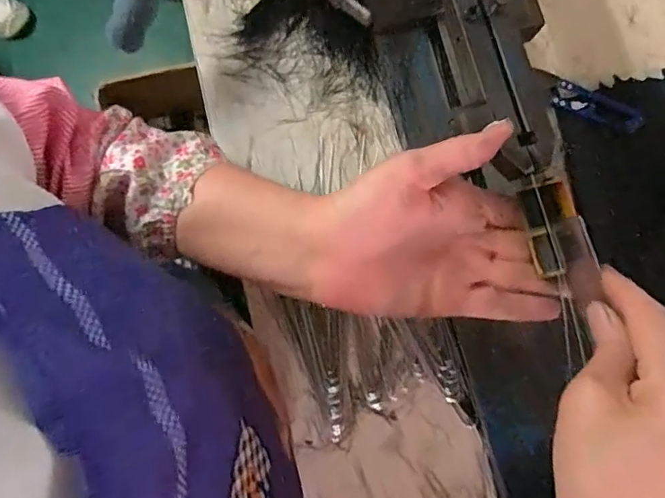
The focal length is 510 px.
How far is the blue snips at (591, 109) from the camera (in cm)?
46.2
